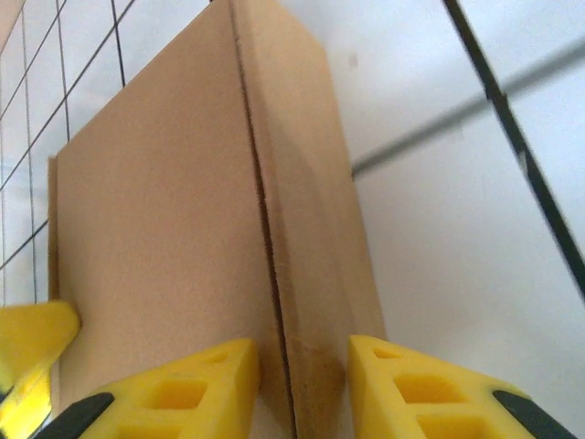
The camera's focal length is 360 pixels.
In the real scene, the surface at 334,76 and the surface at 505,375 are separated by 119mm, point to point.
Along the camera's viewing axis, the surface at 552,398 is 94mm out.
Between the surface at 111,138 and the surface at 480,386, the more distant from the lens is the surface at 111,138.
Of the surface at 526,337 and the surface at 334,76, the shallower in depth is the surface at 526,337.
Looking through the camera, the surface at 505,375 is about 101mm away.
